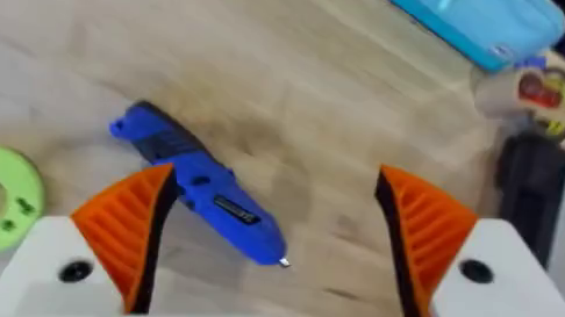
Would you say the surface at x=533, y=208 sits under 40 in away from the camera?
yes
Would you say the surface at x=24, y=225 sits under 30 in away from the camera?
yes
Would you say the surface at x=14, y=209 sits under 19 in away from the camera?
yes
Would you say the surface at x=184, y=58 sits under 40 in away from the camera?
yes
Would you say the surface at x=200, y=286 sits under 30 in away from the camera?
yes
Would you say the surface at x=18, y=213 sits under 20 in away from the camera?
yes
